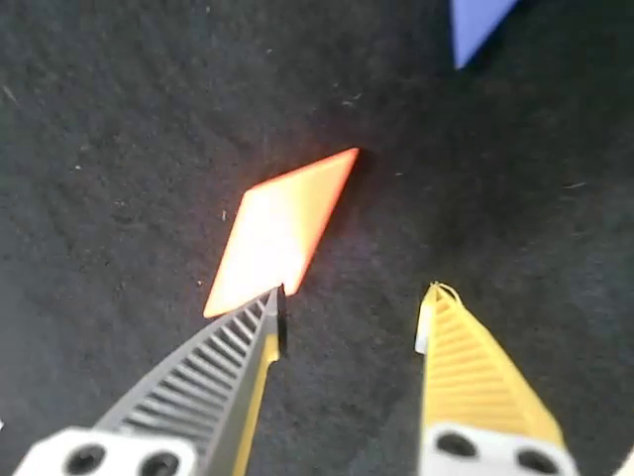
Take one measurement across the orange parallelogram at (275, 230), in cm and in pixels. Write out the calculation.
Actual size: about 2.9 cm
Edge pixels: (237, 213), (315, 248)
Size in pixels = sqrt((315 - 237)^2 + (248 - 213)^2) = 85 px
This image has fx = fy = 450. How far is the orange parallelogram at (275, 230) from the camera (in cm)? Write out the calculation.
Distance from the camera = focal length * actual size / size in pixels = 450 * 2.9 / 85 = 15.4 cm
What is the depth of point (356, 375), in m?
0.17
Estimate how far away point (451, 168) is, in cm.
13.1
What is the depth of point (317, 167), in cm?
13.7
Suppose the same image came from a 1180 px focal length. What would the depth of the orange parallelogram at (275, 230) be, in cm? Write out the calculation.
Distance from the camera = focal length * actual size / size in pixels = 1180 * 2.9 / 85 = 40.3 cm
